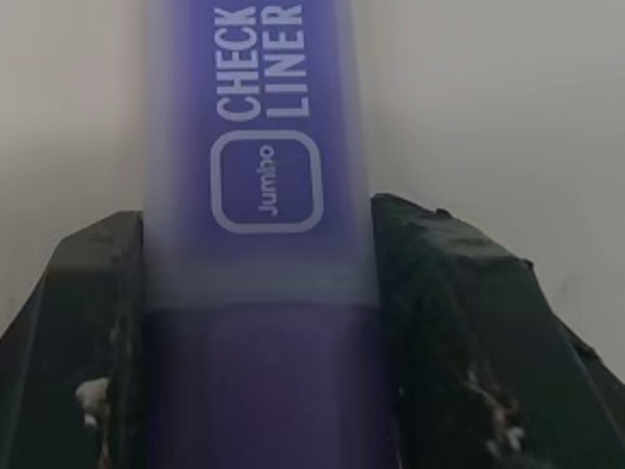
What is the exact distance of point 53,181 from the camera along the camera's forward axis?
0.107 m

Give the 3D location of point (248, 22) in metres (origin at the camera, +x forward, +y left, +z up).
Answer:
(0.095, 0.007, 0.024)

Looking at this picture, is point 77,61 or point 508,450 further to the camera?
point 77,61

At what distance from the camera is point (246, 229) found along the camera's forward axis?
3.43 inches

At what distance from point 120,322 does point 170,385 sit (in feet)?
0.046

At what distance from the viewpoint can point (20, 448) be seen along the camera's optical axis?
0.060 m

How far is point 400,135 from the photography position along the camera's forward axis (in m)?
0.118

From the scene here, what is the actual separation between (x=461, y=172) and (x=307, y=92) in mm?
32

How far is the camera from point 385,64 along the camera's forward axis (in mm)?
120

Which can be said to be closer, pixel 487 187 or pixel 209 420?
pixel 209 420

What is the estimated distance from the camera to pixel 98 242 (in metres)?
0.084

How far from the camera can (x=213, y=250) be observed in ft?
0.283

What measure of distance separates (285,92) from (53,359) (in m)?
0.041

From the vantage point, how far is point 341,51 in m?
0.096

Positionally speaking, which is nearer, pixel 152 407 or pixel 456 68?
pixel 152 407

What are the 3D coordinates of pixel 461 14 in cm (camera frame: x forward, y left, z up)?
(12.3, -2.1, 3.1)

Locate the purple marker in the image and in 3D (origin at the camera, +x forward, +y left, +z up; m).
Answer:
(261, 292), at (0.085, 0.005, -0.006)
